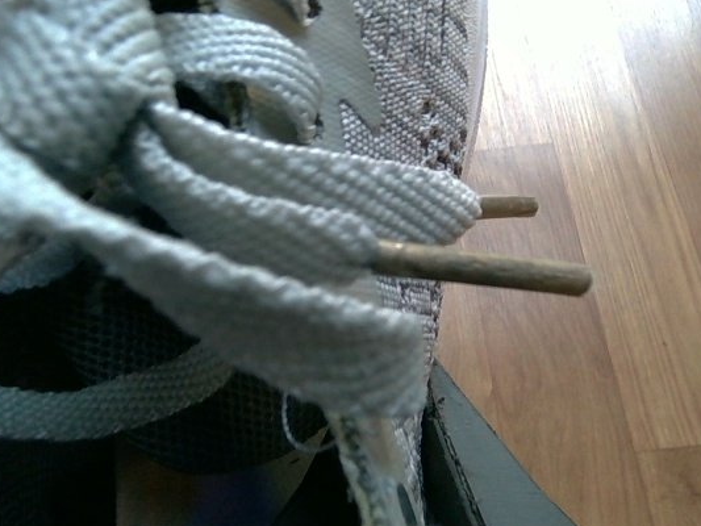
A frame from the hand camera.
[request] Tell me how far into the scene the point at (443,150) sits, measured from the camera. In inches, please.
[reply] roughly 3.6 in
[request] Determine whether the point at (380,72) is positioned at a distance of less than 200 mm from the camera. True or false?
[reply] true
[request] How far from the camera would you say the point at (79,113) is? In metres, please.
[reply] roughly 0.065 m
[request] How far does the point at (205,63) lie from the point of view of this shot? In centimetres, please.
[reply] roughly 6.6 cm
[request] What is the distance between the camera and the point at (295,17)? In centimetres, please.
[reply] roughly 7.5 cm
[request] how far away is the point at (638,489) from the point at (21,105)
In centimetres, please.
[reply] roughly 55.8 cm
